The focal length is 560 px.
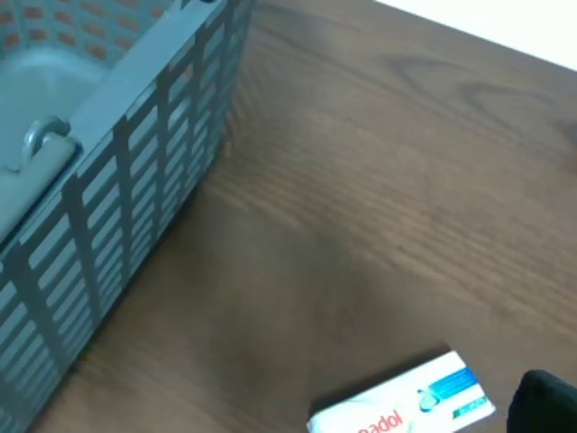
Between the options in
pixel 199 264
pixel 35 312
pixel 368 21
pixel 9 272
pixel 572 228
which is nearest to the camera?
pixel 9 272

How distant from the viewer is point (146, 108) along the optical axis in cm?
24.2

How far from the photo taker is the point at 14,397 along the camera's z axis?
281 millimetres

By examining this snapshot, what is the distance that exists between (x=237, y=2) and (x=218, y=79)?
5.6 cm

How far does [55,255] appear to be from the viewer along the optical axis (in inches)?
9.04

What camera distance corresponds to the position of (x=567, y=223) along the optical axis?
549 millimetres

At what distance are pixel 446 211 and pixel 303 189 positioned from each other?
13.5cm

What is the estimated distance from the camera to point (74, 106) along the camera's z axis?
1.618 ft

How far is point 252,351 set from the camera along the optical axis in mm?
435

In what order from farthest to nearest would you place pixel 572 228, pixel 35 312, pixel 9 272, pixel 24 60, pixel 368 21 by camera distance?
pixel 368 21 > pixel 572 228 > pixel 24 60 > pixel 35 312 > pixel 9 272

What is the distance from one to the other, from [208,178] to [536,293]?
307 millimetres

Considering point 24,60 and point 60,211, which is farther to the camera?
point 24,60

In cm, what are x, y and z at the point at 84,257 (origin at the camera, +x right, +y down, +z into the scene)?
(-10.2, 2.1, 27.1)

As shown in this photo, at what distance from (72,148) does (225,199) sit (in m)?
0.333

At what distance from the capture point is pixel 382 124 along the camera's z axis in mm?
582

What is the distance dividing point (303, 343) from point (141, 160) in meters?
0.228

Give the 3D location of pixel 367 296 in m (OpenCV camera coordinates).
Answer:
(0.065, 0.067, 0.476)

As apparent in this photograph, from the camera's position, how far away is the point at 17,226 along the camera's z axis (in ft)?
0.507

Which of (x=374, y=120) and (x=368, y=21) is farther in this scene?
(x=368, y=21)

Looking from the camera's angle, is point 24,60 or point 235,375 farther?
point 24,60

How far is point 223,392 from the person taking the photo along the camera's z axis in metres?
0.415

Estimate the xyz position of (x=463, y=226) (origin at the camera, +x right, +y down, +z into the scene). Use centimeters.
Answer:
(16.0, 0.9, 52.9)

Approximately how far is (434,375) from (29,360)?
0.934 feet
